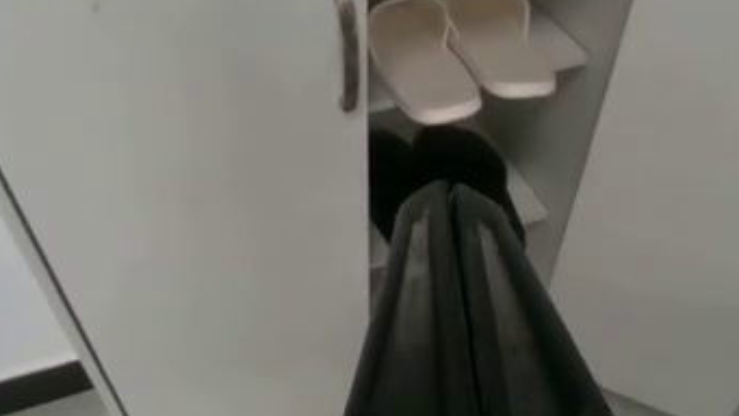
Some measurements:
(1) Could you estimate how far pixel column 707, row 211 is from the camera? (in mm) Reply in plain English.
Solution: The range from the camera to pixel column 707, row 211 is 624 mm.
(2) Check: the black slippers at column 399, row 167 nearer than 500 mm to camera? Answer yes or no. It may not be in the frame, in which case answer "unknown".
Solution: no
